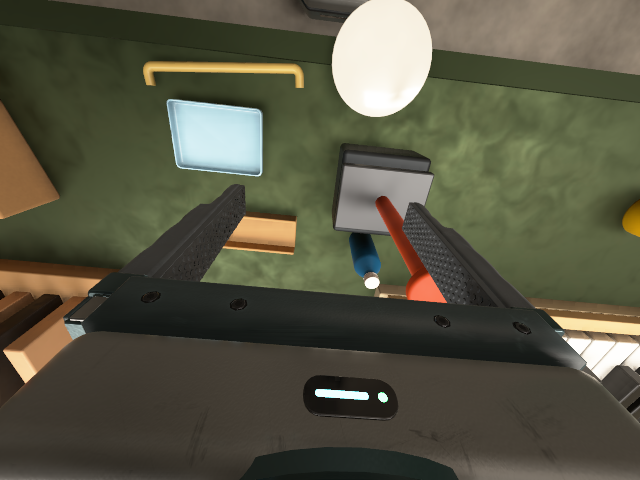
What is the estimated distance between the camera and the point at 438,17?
1.09m

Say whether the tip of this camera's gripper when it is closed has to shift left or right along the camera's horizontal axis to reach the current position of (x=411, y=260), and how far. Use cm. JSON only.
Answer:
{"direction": "right", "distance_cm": 9.5}

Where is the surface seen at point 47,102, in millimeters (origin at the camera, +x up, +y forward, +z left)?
(271, 506, 538)

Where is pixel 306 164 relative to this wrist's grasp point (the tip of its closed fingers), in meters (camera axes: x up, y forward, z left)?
(0.138, 0.350, 0.034)

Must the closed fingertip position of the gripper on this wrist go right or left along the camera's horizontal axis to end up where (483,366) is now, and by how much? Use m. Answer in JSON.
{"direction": "right", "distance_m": 0.034}

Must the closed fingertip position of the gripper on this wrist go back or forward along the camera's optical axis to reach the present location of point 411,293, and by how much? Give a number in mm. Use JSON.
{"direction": "forward", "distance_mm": 32}

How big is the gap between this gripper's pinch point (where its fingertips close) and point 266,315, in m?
0.15

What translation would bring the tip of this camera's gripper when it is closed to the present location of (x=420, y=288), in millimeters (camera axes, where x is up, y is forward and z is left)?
(-71, 29, -87)

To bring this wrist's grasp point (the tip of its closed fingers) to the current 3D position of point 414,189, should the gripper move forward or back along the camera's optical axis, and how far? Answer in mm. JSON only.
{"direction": "forward", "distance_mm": 246}

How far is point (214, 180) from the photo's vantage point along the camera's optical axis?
575mm

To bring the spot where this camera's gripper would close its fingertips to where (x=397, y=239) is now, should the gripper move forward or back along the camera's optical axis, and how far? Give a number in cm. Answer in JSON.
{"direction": "forward", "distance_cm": 12.2}

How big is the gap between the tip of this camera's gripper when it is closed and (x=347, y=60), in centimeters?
36.9

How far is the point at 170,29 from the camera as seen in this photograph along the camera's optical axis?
439mm

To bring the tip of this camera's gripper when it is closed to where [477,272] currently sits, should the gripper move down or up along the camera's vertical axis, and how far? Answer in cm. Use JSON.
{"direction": "down", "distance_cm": 4.1}

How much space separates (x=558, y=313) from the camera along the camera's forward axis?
2.188ft

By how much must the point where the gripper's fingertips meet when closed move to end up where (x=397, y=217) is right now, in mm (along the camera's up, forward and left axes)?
(7, 164, -107)

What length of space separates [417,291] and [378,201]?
0.789 ft

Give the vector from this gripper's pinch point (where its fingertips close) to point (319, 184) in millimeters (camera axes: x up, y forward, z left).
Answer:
(99, 370, 6)
